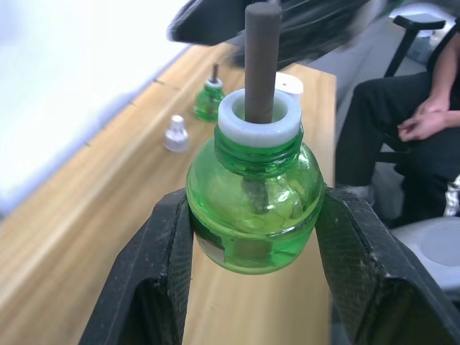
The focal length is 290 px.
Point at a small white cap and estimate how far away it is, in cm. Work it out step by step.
Pixel: (175, 134)
Edges: (176, 115), (176, 152)
Apparent span = 152 - 115 = 37 px
True span: about 4.2 cm
Distance = focal length * true span / apparent span = 290 * 4.2 / 37 = 32.9 cm
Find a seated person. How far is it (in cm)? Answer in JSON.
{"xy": [403, 122], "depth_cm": 87.9}
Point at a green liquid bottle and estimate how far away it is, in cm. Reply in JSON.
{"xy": [253, 209], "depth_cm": 7.5}
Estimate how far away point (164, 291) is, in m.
0.059
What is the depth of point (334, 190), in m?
0.085
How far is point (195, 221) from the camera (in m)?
0.084
